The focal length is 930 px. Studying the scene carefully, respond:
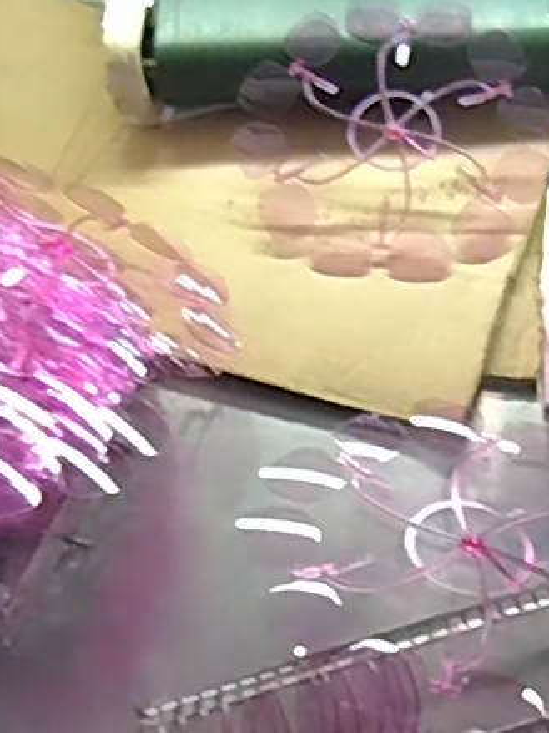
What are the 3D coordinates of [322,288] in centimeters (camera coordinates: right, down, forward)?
(4.4, -6.9, 81.9)

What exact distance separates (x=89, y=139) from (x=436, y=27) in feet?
1.190

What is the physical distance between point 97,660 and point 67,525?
4.19 inches

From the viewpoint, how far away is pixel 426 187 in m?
0.859

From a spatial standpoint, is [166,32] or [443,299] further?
[166,32]

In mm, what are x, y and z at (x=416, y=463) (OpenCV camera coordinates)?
(112, 76, 724)

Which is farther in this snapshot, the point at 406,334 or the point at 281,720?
the point at 406,334

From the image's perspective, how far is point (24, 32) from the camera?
1017mm

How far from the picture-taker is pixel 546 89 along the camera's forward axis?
0.851 m

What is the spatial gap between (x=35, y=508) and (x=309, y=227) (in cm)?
35.2

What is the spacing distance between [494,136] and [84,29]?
481 millimetres

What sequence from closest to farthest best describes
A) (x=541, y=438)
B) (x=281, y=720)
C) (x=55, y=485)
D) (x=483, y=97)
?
(x=281, y=720), (x=55, y=485), (x=541, y=438), (x=483, y=97)

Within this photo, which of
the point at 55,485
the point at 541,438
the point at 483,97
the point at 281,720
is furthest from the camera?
the point at 483,97

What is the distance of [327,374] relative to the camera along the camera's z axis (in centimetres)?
76.1

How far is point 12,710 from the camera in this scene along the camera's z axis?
0.648 metres

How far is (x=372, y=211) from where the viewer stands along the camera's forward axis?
85.8cm

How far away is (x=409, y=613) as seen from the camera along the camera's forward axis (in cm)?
65.5

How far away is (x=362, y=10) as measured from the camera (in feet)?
2.935

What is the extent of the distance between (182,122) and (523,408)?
1.515ft

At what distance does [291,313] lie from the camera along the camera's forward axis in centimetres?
80.5

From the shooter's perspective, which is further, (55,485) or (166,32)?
(166,32)

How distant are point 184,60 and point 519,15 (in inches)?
12.83

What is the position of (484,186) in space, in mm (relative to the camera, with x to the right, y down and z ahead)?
(196, -169, 850)
